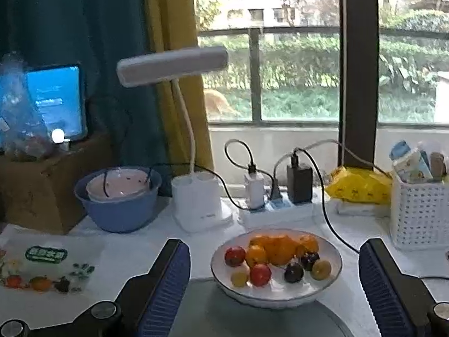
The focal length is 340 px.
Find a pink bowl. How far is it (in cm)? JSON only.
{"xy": [120, 184], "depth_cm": 60.5}
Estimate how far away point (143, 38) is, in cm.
54.7
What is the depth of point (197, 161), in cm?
64.7
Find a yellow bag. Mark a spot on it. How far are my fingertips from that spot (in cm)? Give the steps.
Where the fingertips would meet: pixel (276, 248), depth ≈ 12.9 cm
Yellow bag: pixel (358, 186), depth ≈ 60.5 cm
Forward = object depth − fingertip depth = 60.5 − 12.9 = 47.6 cm
Right of the fingertips ≈ 15.5 cm
Down from the fingertips ≈ 2.0 cm
Straight-line distance = √(forward² + right² + down²) = √(47.6² + 15.5² + 2.0²) = 50.1 cm
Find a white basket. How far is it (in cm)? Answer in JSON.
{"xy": [424, 212], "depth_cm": 46.8}
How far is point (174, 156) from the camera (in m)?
0.656
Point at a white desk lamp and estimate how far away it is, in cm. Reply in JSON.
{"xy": [200, 205], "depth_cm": 60.7}
